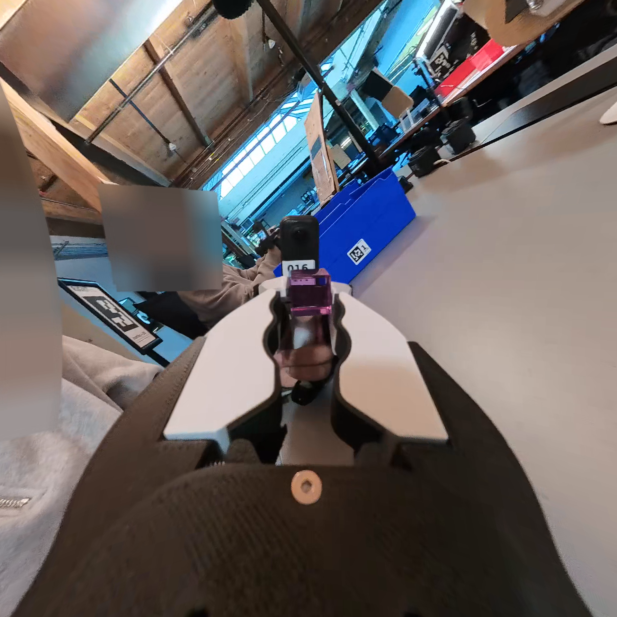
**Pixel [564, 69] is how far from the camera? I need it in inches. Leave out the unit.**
55.9

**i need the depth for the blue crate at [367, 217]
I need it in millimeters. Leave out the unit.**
467

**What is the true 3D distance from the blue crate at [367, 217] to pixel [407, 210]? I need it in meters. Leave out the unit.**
0.084

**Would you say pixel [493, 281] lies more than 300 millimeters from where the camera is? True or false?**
False

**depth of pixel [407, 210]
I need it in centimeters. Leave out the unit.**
48.6

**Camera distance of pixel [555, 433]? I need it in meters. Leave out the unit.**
0.124

